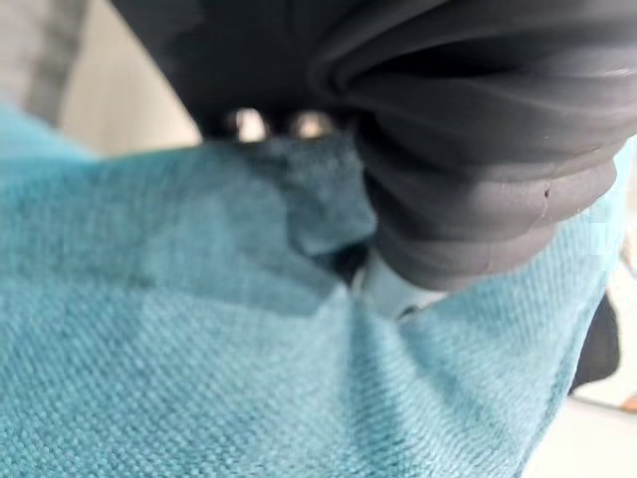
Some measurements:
**How far does the camera sit from point column 244, row 370?**
In this image, the depth of point column 244, row 370 is roughly 85 mm.

**How much more distant from the viewpoint is point column 449, row 323 than point column 468, row 118?**
How much farther point column 449, row 323 is than point column 468, row 118 from the camera: 52 mm.

**Please tell me the depth of point column 412, row 423 as seen from the camera.**
From the lens, point column 412, row 423 is about 92 mm away.

**What distance is point column 286, row 29 from the camera at?**
In this image, the depth of point column 286, row 29 is roughly 66 mm.

**Depth to point column 147, row 451, please.**
Along the camera's viewing axis, point column 147, row 451 is 78 mm out.

